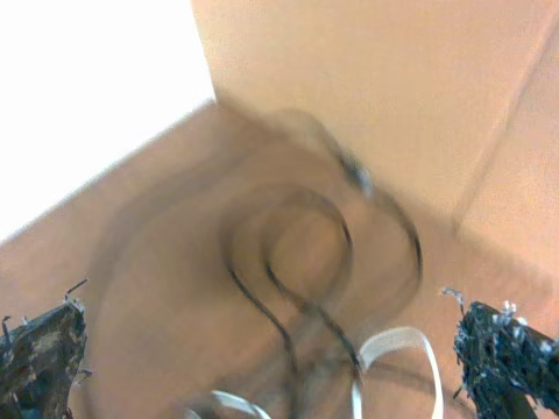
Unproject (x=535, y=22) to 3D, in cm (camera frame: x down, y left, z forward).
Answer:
(-12.1, -16.5, 24.8)

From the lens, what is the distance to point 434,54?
0.31m

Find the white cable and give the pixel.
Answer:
(396, 347)

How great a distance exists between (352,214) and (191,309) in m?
0.21

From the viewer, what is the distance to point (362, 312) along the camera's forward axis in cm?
37.1

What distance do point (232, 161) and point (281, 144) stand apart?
2.77 inches

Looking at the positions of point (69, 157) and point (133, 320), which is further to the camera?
point (69, 157)

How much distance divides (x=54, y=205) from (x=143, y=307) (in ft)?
0.69

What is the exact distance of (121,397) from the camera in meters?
0.34

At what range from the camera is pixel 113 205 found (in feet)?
1.55

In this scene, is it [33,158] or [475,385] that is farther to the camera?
[33,158]

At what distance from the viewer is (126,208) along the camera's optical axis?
1.537ft

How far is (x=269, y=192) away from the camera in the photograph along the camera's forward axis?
46.8 centimetres

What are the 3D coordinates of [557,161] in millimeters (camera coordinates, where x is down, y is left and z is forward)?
(-37, -214, 298)

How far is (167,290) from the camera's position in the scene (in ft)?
1.30

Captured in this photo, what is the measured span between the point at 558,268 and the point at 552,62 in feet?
0.66

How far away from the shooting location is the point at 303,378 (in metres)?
0.34

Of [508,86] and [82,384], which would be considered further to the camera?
[82,384]
